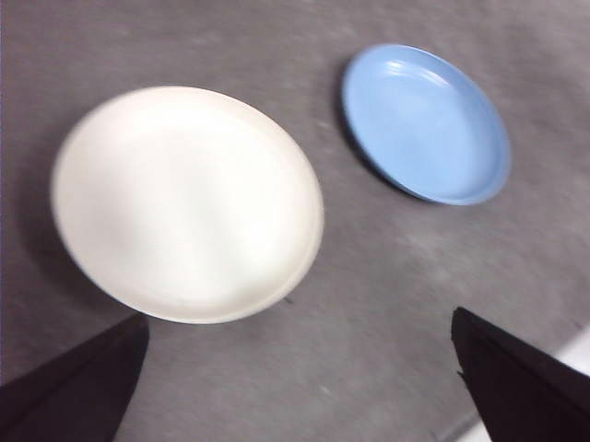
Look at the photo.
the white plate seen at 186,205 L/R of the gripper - left
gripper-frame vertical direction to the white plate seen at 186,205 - down
